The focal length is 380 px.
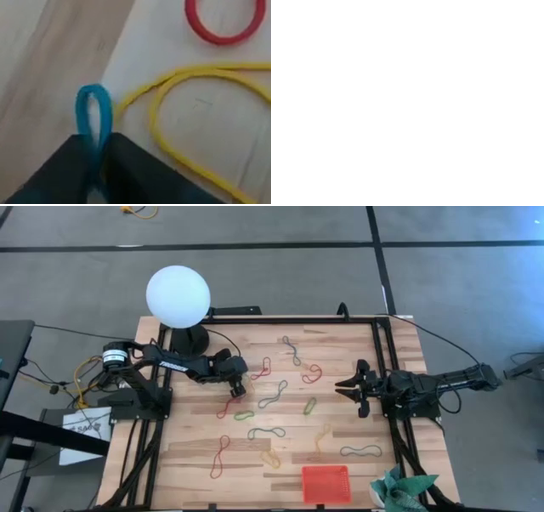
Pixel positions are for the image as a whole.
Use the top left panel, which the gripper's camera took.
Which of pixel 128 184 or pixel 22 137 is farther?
pixel 22 137

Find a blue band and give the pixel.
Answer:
(93, 119)

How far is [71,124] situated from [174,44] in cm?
3.8

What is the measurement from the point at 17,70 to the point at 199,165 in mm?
60

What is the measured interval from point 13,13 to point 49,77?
25 millimetres

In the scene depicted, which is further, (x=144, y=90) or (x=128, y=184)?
(x=144, y=90)

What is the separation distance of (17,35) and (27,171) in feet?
0.141

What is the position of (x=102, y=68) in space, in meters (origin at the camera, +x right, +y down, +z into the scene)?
(-0.010, -0.010, 0.115)

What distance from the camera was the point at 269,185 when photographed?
10.8 centimetres

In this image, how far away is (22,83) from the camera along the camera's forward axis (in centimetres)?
11.5

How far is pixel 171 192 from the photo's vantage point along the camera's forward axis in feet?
0.242

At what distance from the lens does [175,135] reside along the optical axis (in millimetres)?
111

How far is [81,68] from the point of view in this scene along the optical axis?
0.377 ft

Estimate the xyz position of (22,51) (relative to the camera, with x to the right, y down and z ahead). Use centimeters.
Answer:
(-3.5, -1.6, 11.7)

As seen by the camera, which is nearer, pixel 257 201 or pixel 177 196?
pixel 177 196

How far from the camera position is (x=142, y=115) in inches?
4.42

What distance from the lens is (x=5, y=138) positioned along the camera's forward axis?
0.113 meters

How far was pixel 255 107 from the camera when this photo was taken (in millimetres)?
111
